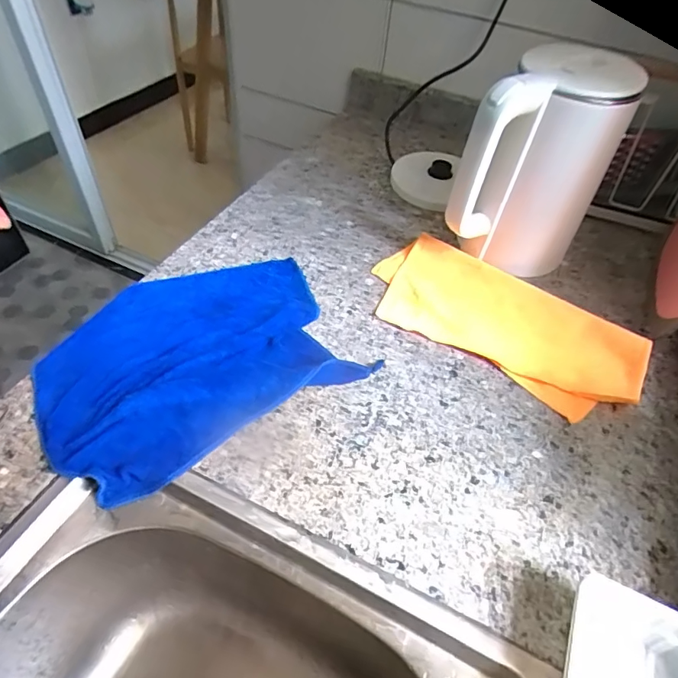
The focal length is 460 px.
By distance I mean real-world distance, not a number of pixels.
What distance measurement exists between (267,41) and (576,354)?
773 millimetres

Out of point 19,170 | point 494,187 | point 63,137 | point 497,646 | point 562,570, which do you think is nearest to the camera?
point 497,646

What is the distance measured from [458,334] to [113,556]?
1.236ft

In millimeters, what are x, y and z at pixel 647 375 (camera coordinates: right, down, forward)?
(319, 37, 480)

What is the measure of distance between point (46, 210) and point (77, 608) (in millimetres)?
1610

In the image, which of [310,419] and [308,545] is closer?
[308,545]

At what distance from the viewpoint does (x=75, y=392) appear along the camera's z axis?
1.375ft

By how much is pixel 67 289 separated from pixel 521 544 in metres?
1.564

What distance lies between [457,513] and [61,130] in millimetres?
1498

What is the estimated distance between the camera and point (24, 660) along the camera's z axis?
14.06 inches

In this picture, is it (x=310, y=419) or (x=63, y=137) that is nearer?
(x=310, y=419)

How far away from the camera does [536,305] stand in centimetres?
51.2

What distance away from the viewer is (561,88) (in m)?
0.411

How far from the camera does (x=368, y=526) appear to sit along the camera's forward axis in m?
0.365

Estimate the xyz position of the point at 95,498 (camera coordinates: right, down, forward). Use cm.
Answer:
(-19.6, 12.9, 37.4)

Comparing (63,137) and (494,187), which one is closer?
(494,187)

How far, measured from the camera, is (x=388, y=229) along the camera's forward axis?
605mm

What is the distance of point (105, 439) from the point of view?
0.393 m

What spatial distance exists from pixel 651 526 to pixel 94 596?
0.471 meters

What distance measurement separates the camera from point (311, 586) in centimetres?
34.8

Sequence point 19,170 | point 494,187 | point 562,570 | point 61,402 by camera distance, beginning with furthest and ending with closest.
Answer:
point 19,170, point 494,187, point 61,402, point 562,570

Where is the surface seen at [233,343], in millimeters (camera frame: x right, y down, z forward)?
(-106, 4, 465)

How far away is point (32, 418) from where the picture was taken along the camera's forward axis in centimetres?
40.6
